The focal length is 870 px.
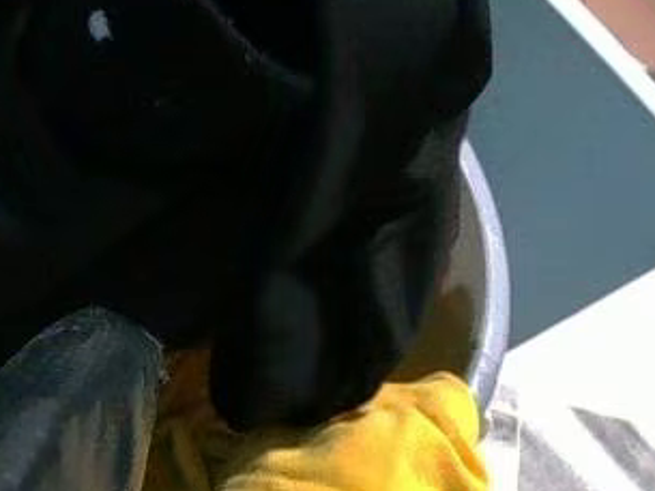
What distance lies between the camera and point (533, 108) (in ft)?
1.505

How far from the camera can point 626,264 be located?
1.537 feet

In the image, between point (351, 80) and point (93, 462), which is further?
point (351, 80)

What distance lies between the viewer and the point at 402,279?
0.897 feet

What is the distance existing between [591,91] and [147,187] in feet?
0.972

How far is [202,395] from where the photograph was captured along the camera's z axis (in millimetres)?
337

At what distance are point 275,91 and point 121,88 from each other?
0.033 m

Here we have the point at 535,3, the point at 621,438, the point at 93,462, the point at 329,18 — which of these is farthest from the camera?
the point at 621,438

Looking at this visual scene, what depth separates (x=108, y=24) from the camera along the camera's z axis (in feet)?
0.628

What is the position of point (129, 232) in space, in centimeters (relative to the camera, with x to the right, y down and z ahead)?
(-4.8, -0.3, 21.6)

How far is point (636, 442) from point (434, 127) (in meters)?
1.175

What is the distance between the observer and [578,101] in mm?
447

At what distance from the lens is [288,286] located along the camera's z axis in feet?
0.790

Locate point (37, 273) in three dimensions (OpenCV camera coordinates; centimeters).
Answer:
(-7.0, 0.7, 21.6)

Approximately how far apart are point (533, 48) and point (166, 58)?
0.294 meters

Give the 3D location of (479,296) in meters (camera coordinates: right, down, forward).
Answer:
(0.067, 0.023, 0.379)

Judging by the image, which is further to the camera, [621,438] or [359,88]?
[621,438]

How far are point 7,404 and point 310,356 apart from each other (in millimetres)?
195

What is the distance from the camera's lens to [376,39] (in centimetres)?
20.7

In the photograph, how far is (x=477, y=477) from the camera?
301 mm

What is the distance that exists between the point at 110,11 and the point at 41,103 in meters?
0.028

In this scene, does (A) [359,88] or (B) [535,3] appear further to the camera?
(B) [535,3]

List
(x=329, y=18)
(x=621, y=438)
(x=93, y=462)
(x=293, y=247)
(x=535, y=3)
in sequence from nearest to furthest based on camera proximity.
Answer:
(x=93, y=462) → (x=329, y=18) → (x=293, y=247) → (x=535, y=3) → (x=621, y=438)
